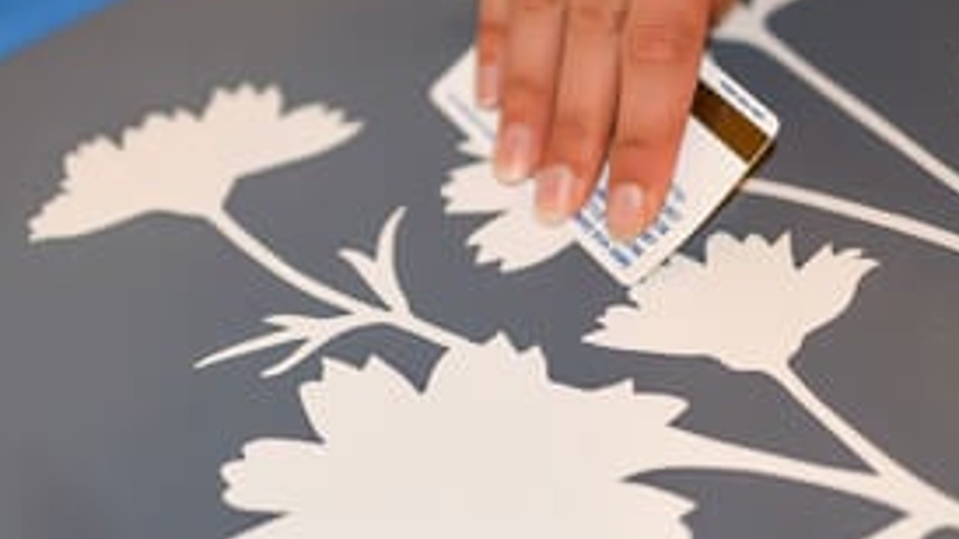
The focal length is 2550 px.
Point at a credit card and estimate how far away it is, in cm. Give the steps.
Location: (691, 190)
Endpoints: (442, 113), (747, 173)
Size in the image = √((747 − 442)² + (173 − 113)²) = 311 px
Real size ≈ 7.8 cm
Distance = focal length × real size / size in the image = 2550 × 7.8 / 311 = 64.0 cm
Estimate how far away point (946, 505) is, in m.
0.586
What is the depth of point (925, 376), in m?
0.611
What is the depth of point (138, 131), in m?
0.705
